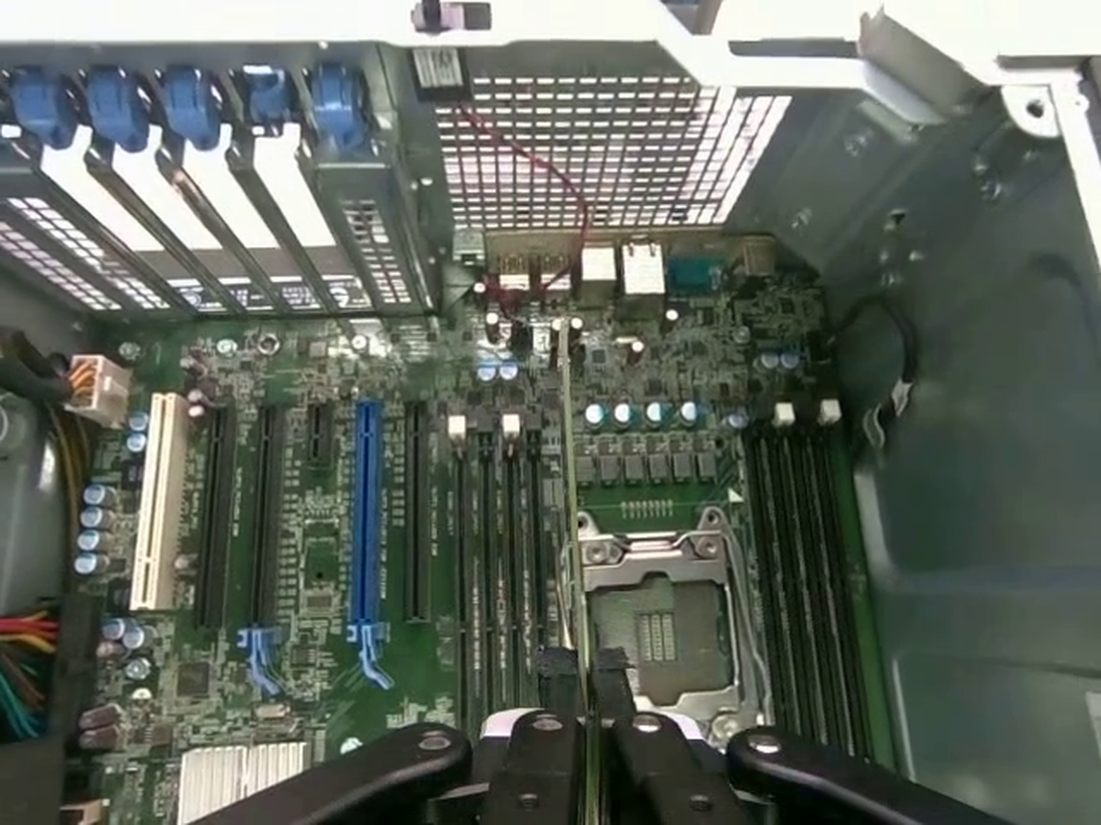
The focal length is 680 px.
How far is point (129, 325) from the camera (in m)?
0.29
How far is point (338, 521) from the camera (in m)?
0.28
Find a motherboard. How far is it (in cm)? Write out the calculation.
Pixel: (362, 574)
Edge pixels: (80, 582), (850, 503)
Span in the image = √((850 − 80)² + (582 − 503)²) = 774 px
Actual span ≈ 31.5 cm
Depth = focal length × actual span / span in the image = 680 × 31.5 / 774 = 27.7 cm
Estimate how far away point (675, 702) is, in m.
0.26
